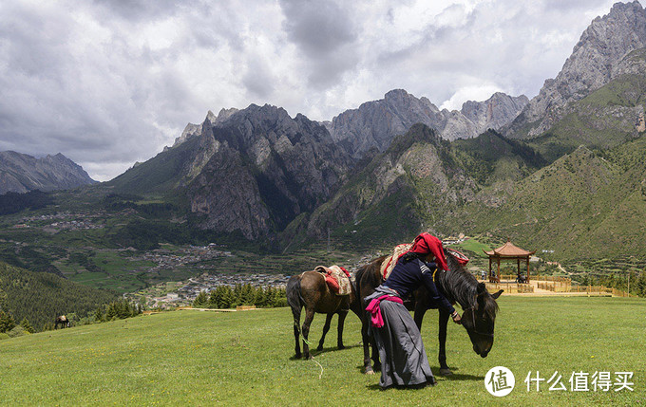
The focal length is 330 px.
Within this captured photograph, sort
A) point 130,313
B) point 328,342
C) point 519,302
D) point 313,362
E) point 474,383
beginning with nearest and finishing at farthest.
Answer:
point 474,383 < point 313,362 < point 328,342 < point 519,302 < point 130,313

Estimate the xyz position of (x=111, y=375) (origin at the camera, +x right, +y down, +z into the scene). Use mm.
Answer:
(-8164, 6642, 12656)

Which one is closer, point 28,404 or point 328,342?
point 28,404

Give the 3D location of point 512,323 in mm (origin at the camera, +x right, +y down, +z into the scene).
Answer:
(10981, 6990, 18984)

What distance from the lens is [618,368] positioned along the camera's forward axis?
923cm

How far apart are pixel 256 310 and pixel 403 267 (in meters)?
40.3

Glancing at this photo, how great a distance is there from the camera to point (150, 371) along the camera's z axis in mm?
12898

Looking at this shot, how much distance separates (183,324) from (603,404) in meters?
32.8

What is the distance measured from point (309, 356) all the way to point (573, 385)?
28.6 ft

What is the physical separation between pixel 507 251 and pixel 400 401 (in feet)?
169

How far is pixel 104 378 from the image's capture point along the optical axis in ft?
40.2

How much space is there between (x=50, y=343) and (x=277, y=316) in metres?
18.9

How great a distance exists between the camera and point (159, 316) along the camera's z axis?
46812 millimetres

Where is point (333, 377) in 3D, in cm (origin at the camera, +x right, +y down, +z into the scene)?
(35, 553, 1042)

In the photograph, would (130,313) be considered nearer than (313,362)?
No

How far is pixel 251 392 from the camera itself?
371 inches

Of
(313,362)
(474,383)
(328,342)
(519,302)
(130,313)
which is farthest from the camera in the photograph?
(130,313)

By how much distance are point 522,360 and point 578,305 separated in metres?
23.7

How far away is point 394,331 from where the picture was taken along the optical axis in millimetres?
8570

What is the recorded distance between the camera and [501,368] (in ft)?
29.3

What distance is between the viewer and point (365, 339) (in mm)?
10617

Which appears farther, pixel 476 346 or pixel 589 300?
pixel 589 300

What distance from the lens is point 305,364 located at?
40.5 feet
